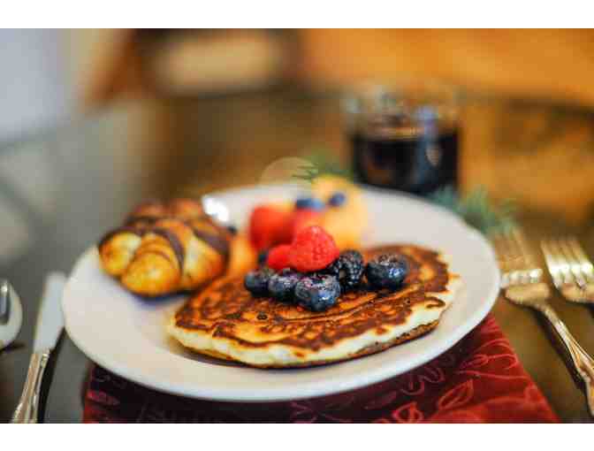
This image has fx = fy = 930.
What is the direct line distance between the croissant @ (166, 248) and the butter knife @ (42, 347)?
Options: 9 cm | 6 cm
=> 9 cm
What's the depth of the croissant @ (166, 248) in this frame?
Options: 92 cm | 161 cm | 30 cm | 53 cm
=> 53 cm
How much distance separates the camera from the pancake @ (324, 330)?
Options: 44 cm | 90 cm
=> 44 cm
How much more remote from the camera is the surface at (355, 118) than the fresh berry pile @ (311, 257)?
Options: 21 cm | 12 cm | 4 cm | 7 cm
=> 21 cm
Camera distance of the folded cloth napkin @ (391, 400)?
Options: 43 cm | 21 cm | 86 cm | 174 cm
=> 43 cm
